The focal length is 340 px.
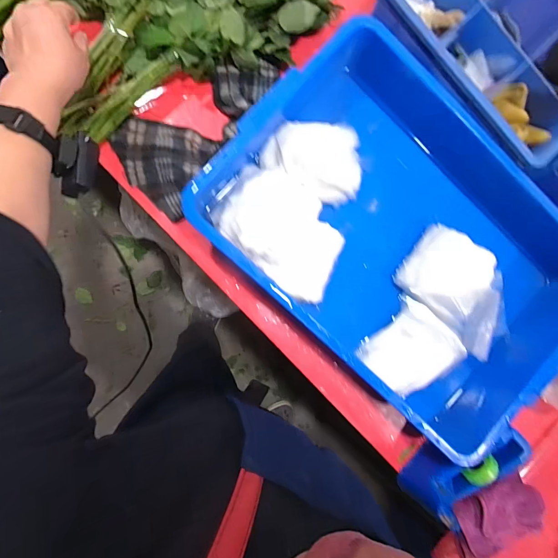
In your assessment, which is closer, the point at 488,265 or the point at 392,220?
the point at 488,265

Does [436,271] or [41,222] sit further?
[436,271]

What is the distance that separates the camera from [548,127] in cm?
53.5

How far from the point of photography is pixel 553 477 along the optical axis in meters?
0.690

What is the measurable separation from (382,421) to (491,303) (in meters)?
0.281

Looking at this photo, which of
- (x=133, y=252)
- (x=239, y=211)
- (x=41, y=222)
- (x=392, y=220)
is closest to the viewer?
(x=41, y=222)

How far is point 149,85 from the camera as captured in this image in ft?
1.716

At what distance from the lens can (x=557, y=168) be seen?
0.531 metres

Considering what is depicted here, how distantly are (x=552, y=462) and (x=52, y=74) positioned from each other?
103.1cm

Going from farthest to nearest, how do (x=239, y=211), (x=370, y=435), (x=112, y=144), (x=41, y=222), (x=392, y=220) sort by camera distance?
(x=392, y=220)
(x=370, y=435)
(x=112, y=144)
(x=239, y=211)
(x=41, y=222)

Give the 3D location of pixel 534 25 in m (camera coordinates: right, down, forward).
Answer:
(0.446, -0.444, 0.598)

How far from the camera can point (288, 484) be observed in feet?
0.838

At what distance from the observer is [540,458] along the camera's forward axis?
68.9 centimetres

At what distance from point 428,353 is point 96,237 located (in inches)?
47.56

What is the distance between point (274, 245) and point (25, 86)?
0.335 metres

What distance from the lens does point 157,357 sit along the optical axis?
4.357 feet

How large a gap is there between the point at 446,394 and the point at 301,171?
17.96 inches

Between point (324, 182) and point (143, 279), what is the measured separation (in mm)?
1010

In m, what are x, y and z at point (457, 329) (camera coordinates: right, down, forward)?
(0.309, 0.087, 0.591)

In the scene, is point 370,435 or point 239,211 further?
point 370,435

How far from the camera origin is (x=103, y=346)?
131.2cm

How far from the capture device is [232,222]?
50.7 centimetres

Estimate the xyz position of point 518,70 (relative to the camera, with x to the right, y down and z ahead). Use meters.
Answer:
(0.375, -0.327, 0.535)
